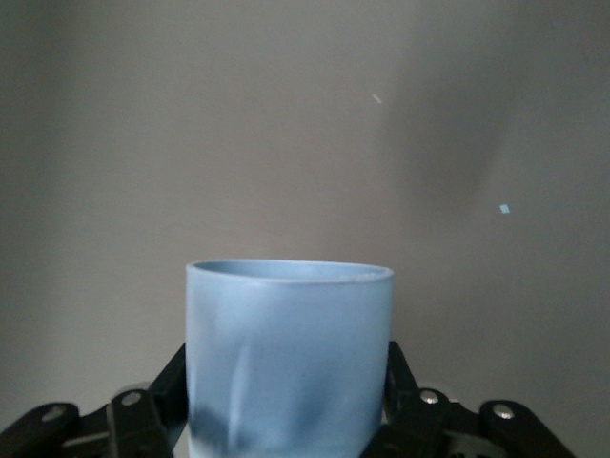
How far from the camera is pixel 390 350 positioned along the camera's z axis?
14.9 centimetres

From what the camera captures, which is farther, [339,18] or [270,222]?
[270,222]

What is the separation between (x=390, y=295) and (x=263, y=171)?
0.689 feet

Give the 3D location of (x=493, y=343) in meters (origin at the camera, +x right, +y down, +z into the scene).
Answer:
(0.191, 0.116, 0.377)

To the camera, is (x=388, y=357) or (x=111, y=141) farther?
(x=111, y=141)

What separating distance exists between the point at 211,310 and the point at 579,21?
1.213 ft

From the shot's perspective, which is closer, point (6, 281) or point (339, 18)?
point (339, 18)

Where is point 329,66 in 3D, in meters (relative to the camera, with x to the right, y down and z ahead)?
(0.020, -0.147, 0.329)

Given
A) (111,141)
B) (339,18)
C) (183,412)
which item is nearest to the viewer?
(183,412)

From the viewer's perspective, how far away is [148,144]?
36.7 centimetres

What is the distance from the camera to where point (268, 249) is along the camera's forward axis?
381 mm

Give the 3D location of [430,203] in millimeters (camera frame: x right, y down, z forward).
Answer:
(116, -25, 349)

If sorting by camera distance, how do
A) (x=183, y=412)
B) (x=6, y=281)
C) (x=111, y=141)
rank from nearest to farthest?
(x=183, y=412)
(x=111, y=141)
(x=6, y=281)

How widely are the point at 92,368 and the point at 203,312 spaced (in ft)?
1.432

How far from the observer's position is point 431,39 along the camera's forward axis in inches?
12.36

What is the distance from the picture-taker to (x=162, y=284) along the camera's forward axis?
1.331 ft

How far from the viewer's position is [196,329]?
10.9cm

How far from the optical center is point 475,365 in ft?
1.265

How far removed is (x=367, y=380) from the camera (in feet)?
0.366

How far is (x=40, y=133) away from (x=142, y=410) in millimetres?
385

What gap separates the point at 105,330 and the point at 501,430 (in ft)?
1.466

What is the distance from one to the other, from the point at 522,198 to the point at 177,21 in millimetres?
356

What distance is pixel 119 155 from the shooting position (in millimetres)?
373
